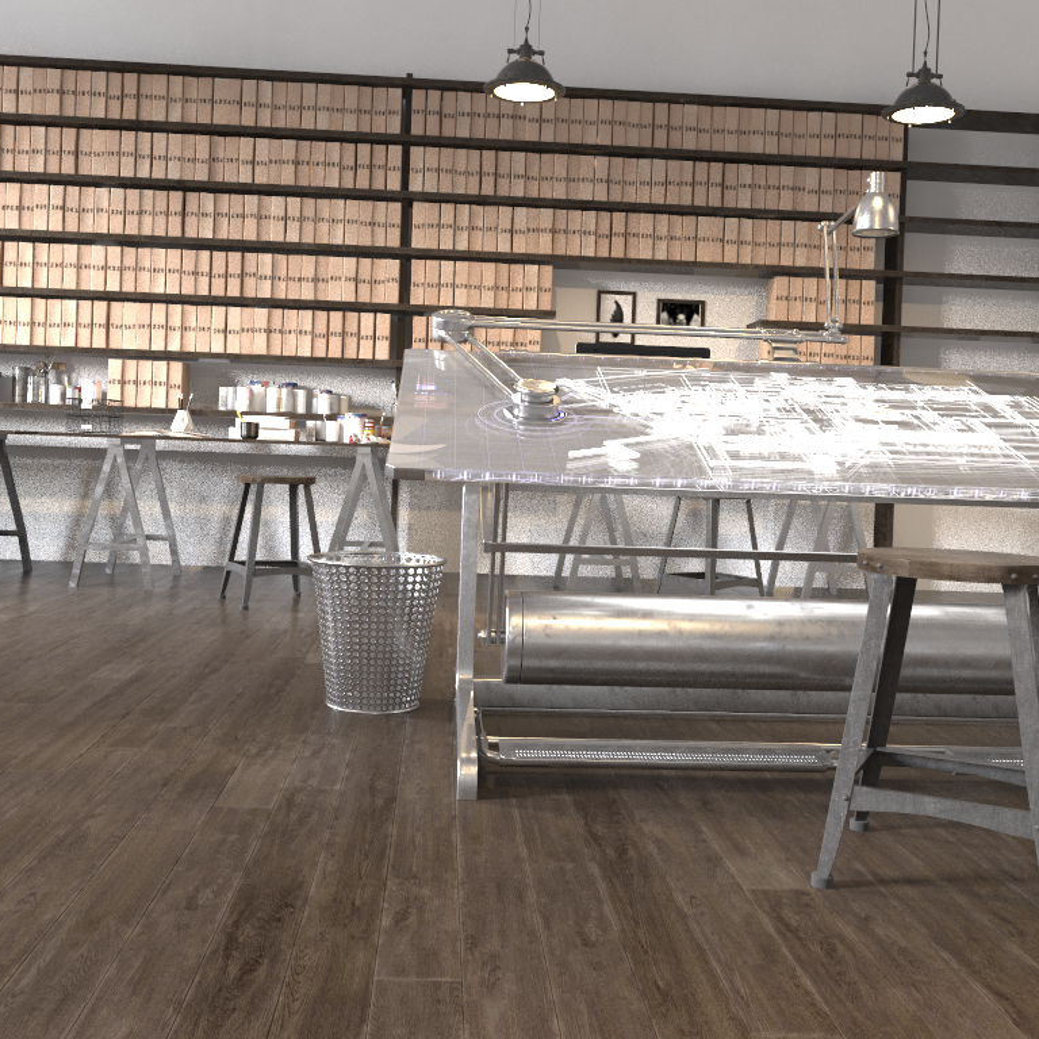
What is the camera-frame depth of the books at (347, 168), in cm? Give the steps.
Opposite edges: (348, 143), (347, 188)
Actual size across the line of sight ≈ 21.9 cm
Size in the image = sqrt((348 - 347)^2 + (188 - 143)^2) = 45 px
Focal length ≈ 1200 px
Distance from the camera = focal length * actual size / size in the image = 1200 * 21.9 / 45 = 584.0 cm
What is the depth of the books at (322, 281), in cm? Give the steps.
Opposite edges: (323, 255), (319, 300)
Actual size across the line of sight ≈ 21.9 cm
Size in the image = sqrt((323 - 319)^2 + (300 - 255)^2) = 45 px
Distance from the camera = focal length * actual size / size in the image = 1200 * 21.9 / 45 = 584.0 cm
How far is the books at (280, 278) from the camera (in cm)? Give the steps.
Opposite edges: (280, 253), (278, 298)
Actual size across the line of sight ≈ 22.1 cm
Size in the image = sqrt((280 - 278)^2 + (298 - 253)^2) = 45 px
Distance from the camera = focal length * actual size / size in the image = 1200 * 22.1 / 45 = 589.3 cm
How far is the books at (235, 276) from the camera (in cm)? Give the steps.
Opposite edges: (235, 251), (234, 296)
Actual size across the line of sight ≈ 21.9 cm
Size in the image = sqrt((235 - 234)^2 + (296 - 251)^2) = 45 px
Distance from the camera = focal length * actual size / size in the image = 1200 * 21.9 / 45 = 584.0 cm
